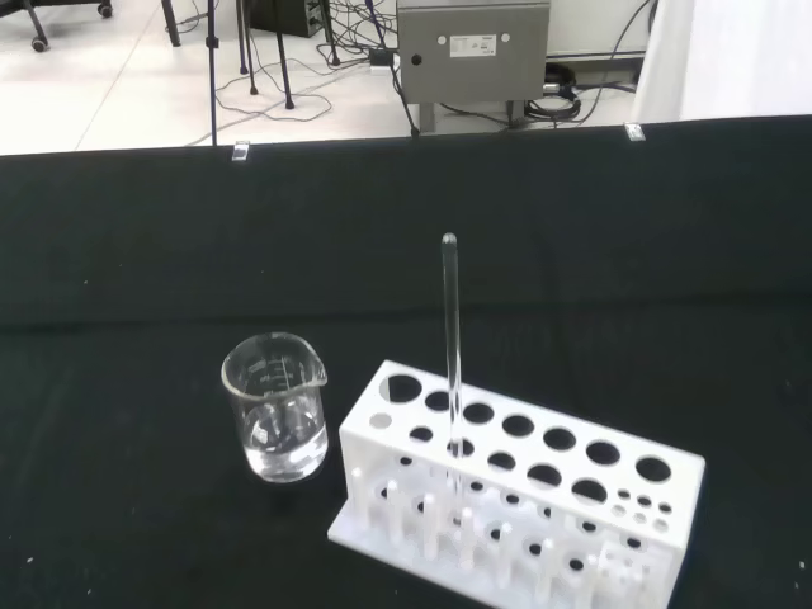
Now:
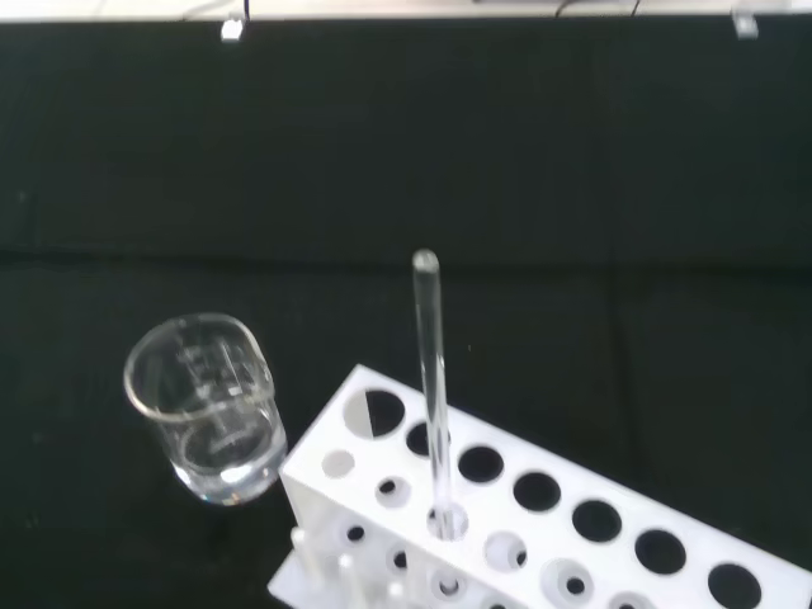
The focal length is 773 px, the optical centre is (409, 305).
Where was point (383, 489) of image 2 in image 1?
[413, 434]
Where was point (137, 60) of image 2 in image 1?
[165, 179]
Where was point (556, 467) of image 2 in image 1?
[529, 411]
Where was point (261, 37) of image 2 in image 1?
[264, 158]
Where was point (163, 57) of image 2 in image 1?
[186, 176]
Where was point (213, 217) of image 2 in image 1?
[245, 288]
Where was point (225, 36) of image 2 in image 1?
[234, 158]
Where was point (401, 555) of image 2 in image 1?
[422, 503]
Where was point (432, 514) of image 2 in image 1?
[449, 446]
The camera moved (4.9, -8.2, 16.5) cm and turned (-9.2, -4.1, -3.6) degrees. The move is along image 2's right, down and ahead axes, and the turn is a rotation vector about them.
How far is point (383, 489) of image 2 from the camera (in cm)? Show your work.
Match in image 1: (413, 434)
Lens distortion: small
Without the rotation = (413, 434) rotated by (9.2, 4.1, 3.6) degrees = (464, 311)
Shift in y = 311 - 489 = -178 px
Pixels from centre = 311 - 305 = 6 px
Depth = (focal length * move down - pixels from centre * move ahead) / shift = (773 * (-8.2) - 6 * 16.5) / (-178) = (-6338.6 - 99) / (-178) = -6437.6 / (-178) = 36.2 cm
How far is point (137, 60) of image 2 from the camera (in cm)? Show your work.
Match in image 1: (165, 179)
Lens distortion: small
Without the rotation = (165, 179) rotated by (9.2, 4.1, 3.6) degrees = (228, 37)
Shift in x = 228 - 137 = 91 px
Pixels from centre = 228 - 409 = -181 px
Depth = (focal length * move right - pixels from centre * move ahead) / shift = (773 * 4.9 - (-181) * 16.5) / 91 = (3787.7 - (-2986.5)) / 91 = 6774.2 / 91 = 74.4 cm
